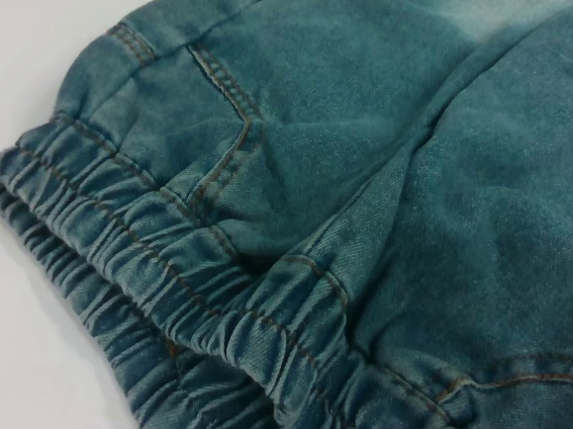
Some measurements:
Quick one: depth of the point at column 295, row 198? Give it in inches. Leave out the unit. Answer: 10
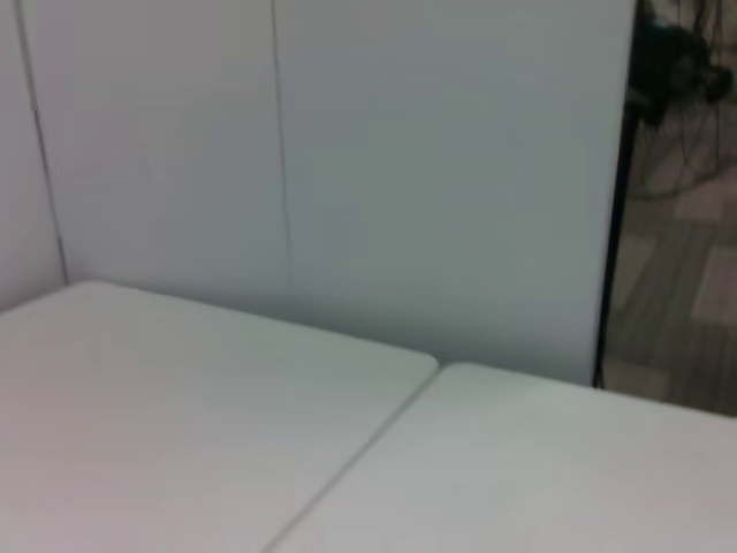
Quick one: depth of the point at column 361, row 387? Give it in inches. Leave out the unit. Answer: 29
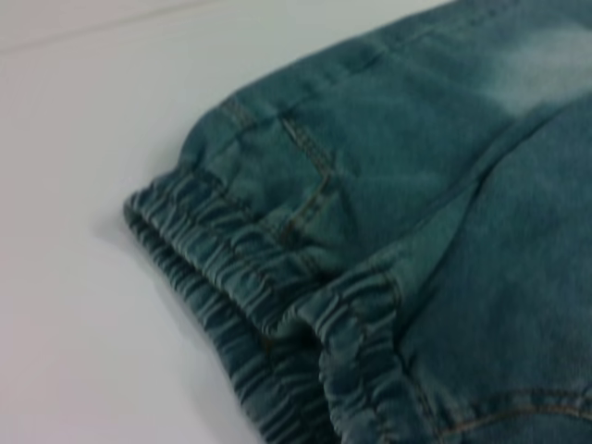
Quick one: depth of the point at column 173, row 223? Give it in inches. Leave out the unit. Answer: 11
